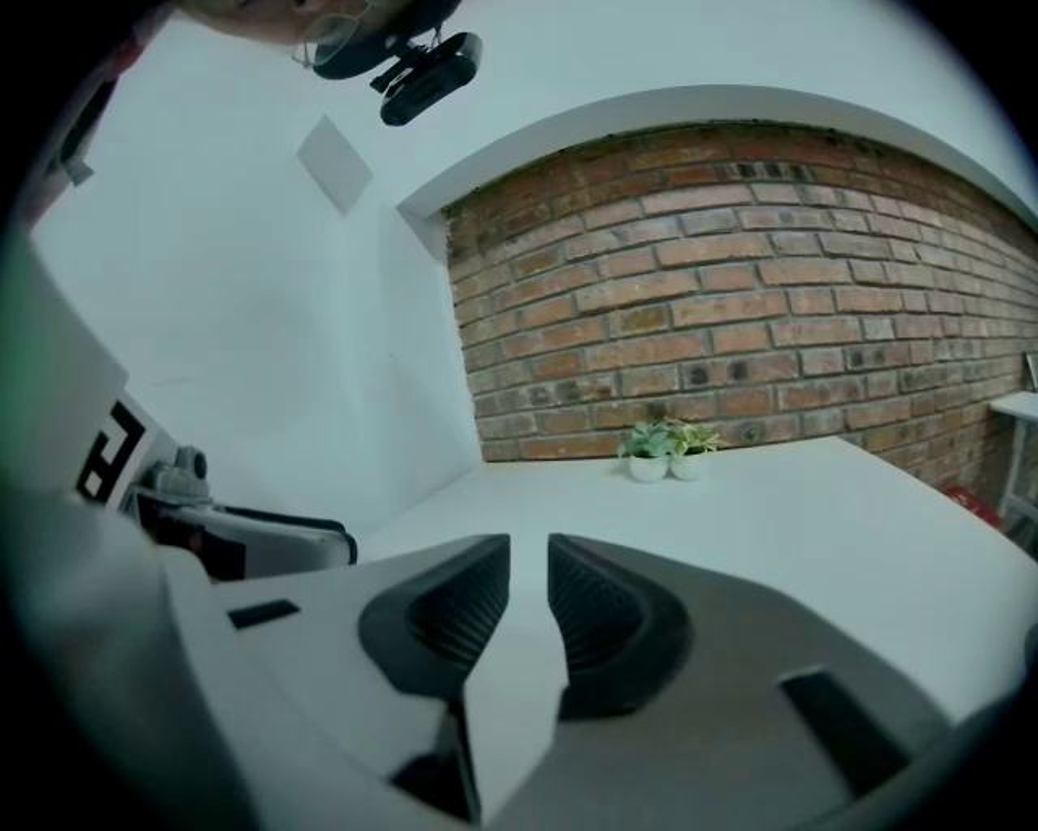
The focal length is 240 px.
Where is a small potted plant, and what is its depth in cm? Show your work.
Position in the image: (646, 445)
Opposite edges: (641, 481), (647, 424)
Apparent size = √((647 - 641)² + (481 - 424)²) = 57 px
Physical size ≈ 9.0 cm
Depth = focal length · physical size / apparent size = 240 · 9.0 / 57 = 37.9 cm
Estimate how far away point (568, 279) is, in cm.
46.7
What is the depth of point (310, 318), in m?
0.402
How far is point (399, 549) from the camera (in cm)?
29.4
